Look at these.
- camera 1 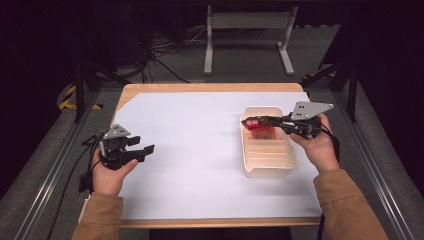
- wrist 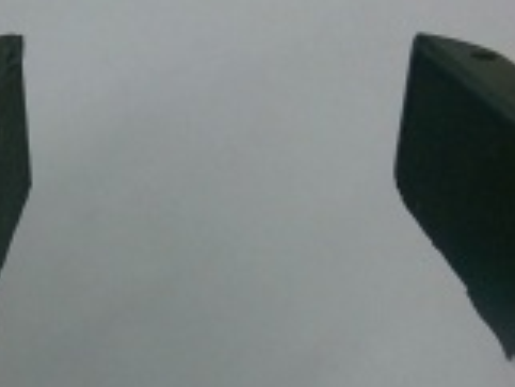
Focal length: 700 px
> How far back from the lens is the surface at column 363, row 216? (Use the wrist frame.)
About 22.2 cm.
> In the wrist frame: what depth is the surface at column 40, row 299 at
About 18.8 cm.
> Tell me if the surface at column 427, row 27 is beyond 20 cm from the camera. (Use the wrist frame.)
Yes.
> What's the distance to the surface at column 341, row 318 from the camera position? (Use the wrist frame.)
About 20.6 cm.
